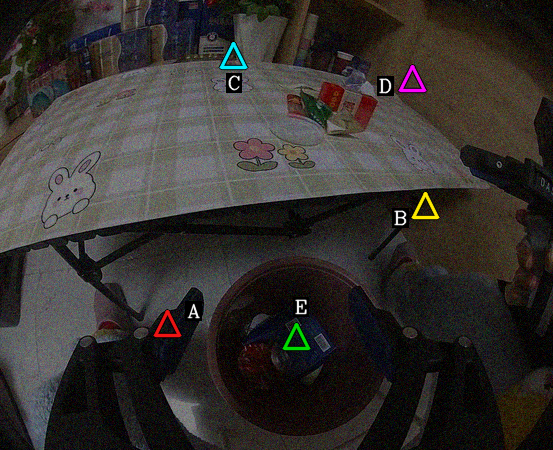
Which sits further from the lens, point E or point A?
point E

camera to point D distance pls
roughly 61.9 centimetres

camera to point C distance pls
roughly 61.6 centimetres

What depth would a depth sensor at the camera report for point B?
roughly 73.9 centimetres

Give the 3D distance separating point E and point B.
roughly 75.0 centimetres

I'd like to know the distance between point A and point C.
roughly 88.0 centimetres

